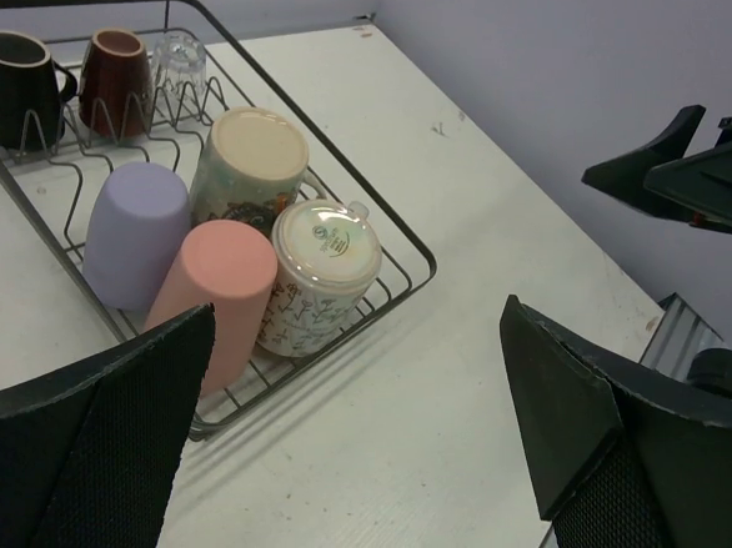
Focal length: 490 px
Q1. Which of the gripper's sides, right or left, faces away from the lavender tumbler at column 140, row 216 from the wrist camera's view?
A. left
B. right
A1. B

Q2. After a 90-degree clockwise rotation of the image, is the pearly cream printed mug at column 326, row 245 positioned below or above the black mug at column 15, row 66?
A. above
B. below
A2. B

Q3. If a hand at the photo's centre reaches for the black mug at column 15, row 66, does it go right or left?
A. right
B. left
A3. B

Q4. Moving a pointer rightward across the image, is the pearly cream printed mug at column 326, row 245 reached after the lavender tumbler at column 140, row 216?
A. yes
B. no
A4. A

Q5. By the rule that equal-sized things look smaller with distance, which of two equal-sized objects at these positions would seem largest, the brown mug at column 115, row 76 or the pink tumbler at column 226, row 261?
A. the pink tumbler
B. the brown mug
A5. A

